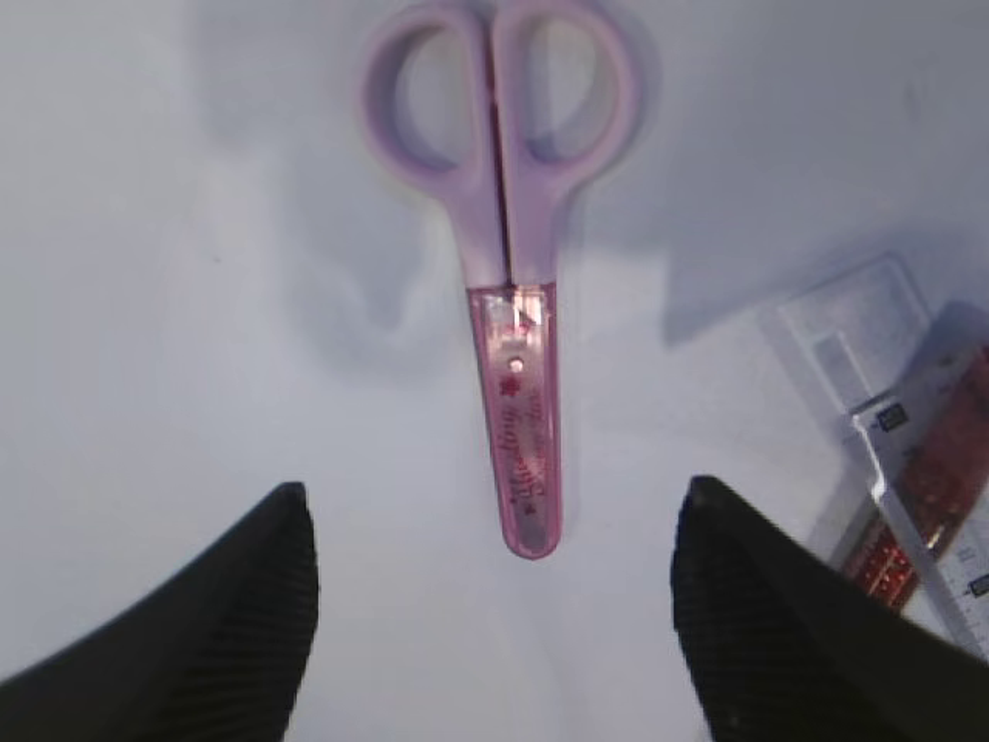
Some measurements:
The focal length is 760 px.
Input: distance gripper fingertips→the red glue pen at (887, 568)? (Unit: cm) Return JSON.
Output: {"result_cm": 10.0}
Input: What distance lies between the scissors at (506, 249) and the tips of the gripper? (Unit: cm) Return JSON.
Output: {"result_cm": 5.6}
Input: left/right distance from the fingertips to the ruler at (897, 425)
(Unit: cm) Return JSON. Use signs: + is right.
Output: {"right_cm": 7.9}
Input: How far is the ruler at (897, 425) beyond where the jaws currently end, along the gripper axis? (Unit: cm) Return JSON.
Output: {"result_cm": 2.6}
